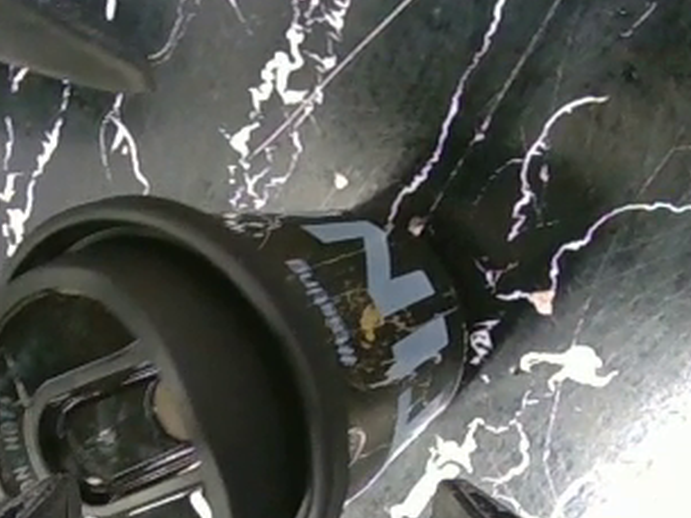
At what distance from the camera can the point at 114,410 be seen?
16.1 cm

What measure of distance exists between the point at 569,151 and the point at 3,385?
14.1 cm

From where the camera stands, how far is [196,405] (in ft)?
0.464

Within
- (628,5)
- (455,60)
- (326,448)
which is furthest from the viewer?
(455,60)

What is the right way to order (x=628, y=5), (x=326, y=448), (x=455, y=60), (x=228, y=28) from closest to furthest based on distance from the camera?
1. (x=326, y=448)
2. (x=628, y=5)
3. (x=455, y=60)
4. (x=228, y=28)

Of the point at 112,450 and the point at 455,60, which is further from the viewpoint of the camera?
the point at 455,60

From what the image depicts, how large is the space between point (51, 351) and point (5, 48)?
0.196 ft

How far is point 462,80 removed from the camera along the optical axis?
0.235 meters

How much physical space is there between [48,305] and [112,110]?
15.3cm

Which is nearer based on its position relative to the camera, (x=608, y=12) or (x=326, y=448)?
(x=326, y=448)

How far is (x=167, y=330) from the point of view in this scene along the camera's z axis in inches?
5.73

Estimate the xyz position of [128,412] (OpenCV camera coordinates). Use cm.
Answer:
(-4.0, 2.8, 16.0)

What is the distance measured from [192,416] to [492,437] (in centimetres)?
12.4

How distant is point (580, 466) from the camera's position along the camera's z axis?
23.2cm

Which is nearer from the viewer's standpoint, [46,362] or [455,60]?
[46,362]

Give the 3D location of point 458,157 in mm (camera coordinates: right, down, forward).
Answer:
(28, -25, 239)

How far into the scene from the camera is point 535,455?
23.8cm

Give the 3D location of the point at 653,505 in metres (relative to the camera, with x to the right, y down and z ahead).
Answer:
(0.077, 0.062, 0.223)

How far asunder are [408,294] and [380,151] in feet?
0.191

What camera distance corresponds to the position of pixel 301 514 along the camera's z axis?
0.153m

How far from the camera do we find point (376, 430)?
17.6 centimetres

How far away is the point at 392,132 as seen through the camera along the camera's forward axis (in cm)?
24.8
